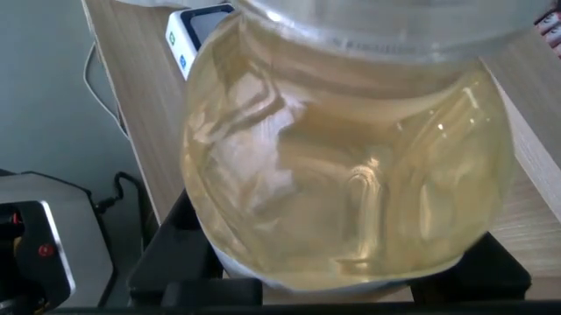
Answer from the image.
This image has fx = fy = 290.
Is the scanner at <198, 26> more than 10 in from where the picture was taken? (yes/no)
Yes

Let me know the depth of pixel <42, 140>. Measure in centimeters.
~94.9 cm

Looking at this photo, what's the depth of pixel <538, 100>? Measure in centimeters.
~31.9 cm

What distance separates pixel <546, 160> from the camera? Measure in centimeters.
~26.8 cm

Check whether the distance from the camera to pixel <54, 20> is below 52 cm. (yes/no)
No

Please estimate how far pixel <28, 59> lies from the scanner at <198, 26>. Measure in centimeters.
~103.4 cm

